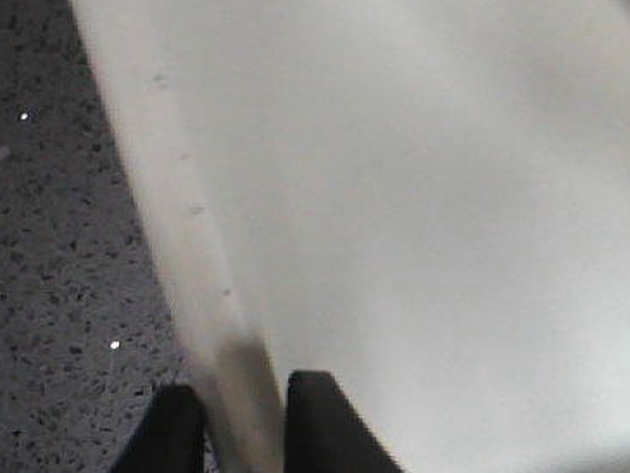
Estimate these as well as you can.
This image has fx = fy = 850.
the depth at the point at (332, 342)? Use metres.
roughly 0.139 m
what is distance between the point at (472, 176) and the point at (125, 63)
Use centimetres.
roughly 6.1 cm
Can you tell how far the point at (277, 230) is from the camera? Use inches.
roughly 5.5 in
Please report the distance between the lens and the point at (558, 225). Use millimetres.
roughly 147 mm
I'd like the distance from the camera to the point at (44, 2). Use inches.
roughly 8.9 in
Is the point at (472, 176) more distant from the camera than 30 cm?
no
